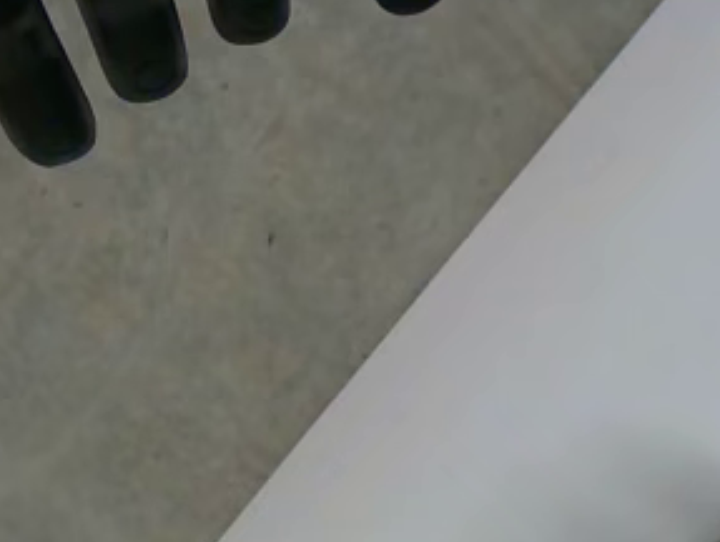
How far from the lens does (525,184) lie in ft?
2.117

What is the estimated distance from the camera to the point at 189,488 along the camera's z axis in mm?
647

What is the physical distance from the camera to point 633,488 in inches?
12.63

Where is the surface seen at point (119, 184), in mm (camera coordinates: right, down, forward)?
(-145, -51, 618)

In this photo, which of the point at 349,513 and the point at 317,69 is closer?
the point at 349,513

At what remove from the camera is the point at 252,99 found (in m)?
0.630

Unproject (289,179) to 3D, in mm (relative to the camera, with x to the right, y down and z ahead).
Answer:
(-44, -57, 641)

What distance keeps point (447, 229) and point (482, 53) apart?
11.7 centimetres

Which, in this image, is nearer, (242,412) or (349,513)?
(349,513)

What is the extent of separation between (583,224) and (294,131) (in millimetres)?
210

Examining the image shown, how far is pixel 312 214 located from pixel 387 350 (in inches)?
3.93

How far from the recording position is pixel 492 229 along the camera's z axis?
2.075ft

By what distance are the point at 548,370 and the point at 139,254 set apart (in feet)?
0.978

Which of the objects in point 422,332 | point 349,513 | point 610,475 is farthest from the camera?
point 422,332

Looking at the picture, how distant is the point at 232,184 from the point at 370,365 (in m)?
0.145

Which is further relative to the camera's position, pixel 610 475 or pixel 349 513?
pixel 349 513

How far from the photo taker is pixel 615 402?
1.200ft

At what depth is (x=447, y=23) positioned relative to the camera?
0.652 m

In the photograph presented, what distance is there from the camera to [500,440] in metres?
0.421

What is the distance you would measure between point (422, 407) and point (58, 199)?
0.847ft

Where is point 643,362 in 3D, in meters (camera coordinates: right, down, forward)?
(0.109, 0.035, 0.369)

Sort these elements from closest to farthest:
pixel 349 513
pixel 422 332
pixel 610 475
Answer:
1. pixel 610 475
2. pixel 349 513
3. pixel 422 332

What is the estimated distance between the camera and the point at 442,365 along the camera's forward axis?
540 millimetres
